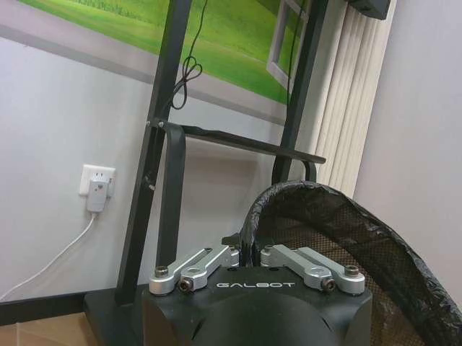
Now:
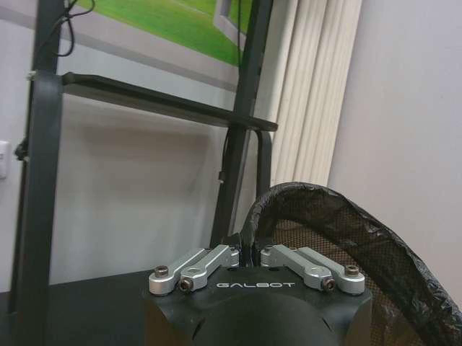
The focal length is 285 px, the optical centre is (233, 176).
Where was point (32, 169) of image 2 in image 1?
[166, 197]
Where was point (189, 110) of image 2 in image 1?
[267, 150]
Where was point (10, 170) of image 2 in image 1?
[115, 191]
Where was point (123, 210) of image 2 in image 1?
[189, 224]
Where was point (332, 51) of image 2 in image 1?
[361, 92]
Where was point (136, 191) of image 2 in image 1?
[200, 208]
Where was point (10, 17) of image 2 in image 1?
[127, 73]
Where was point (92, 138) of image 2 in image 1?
hidden
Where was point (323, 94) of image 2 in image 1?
[352, 128]
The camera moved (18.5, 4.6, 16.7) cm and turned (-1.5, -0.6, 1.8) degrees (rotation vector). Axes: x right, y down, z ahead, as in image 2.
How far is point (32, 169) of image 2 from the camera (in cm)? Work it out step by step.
Same point in image 1: (166, 197)
Lens distortion: small
With the camera's turn undone = (166, 197) rotated by (1.5, 0.6, -1.8) degrees = (170, 192)
Parallax in x = 170 − 32 = 138 px
Pixels from centre = 170 − 233 = -63 px
Depth = (focal length × move right − pixels from centre × move ahead) ÷ parallax = (285 × 18.5 − (-63) × 16.7) ÷ 138 = (5272.5 − (-1052.1)) ÷ 138 = 6324.6 ÷ 138 = 45.8 cm
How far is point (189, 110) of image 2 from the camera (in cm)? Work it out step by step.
Same point in image 1: (267, 150)
Lens distortion: small
With the camera's turn undone = (267, 150) rotated by (1.5, 0.6, -1.8) degrees = (269, 141)
Parallax in x = 269 − 189 = 80 px
Pixels from centre = 269 − 233 = 36 px
Depth = (focal length × move right − pixels from centre × move ahead) ÷ parallax = (285 × 18.5 − 36 × 16.7) ÷ 80 = (5272.5 − 601.2) ÷ 80 = 4671.3 ÷ 80 = 58.4 cm
